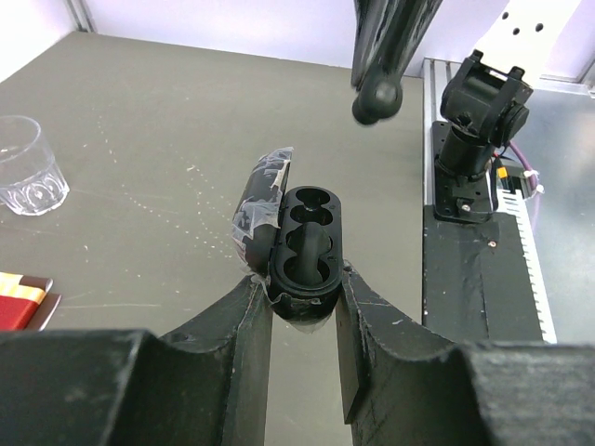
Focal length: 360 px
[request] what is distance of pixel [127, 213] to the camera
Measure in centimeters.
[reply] Approximately 43.8 centimeters.
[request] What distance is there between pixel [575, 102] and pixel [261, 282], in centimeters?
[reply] Around 74.0 centimeters.
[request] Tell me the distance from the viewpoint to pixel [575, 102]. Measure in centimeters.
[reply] Looks like 62.4 centimeters.
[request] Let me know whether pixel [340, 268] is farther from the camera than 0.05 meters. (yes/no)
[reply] Yes.
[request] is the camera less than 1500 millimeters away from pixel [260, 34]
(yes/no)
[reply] Yes.
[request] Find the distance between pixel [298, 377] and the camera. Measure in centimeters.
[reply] I'd say 32.6 centimeters.
